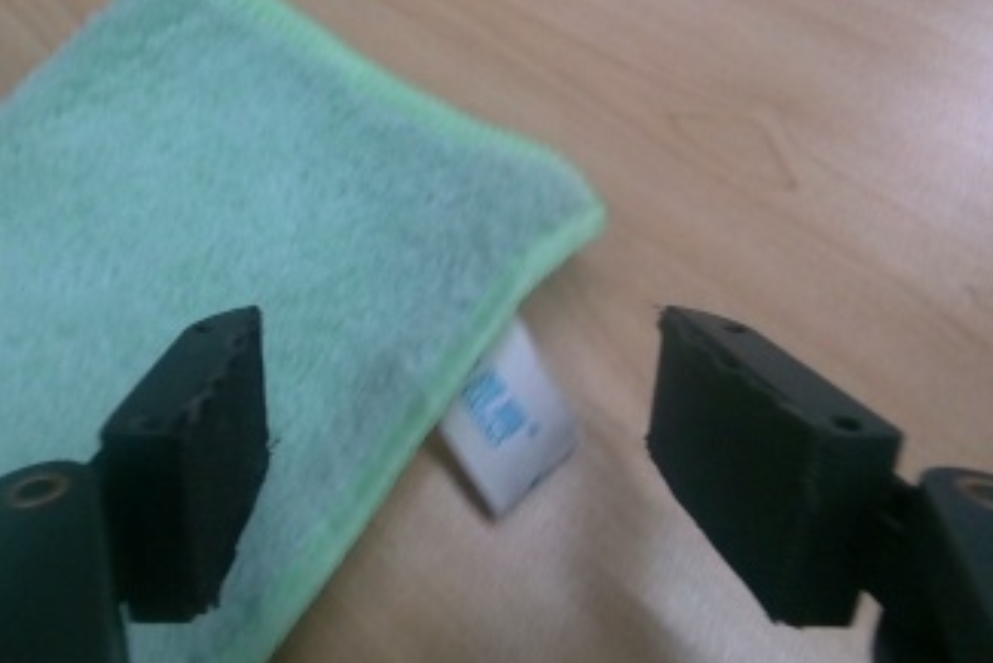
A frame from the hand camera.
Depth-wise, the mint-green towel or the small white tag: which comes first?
small white tag
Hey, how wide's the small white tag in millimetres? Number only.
20
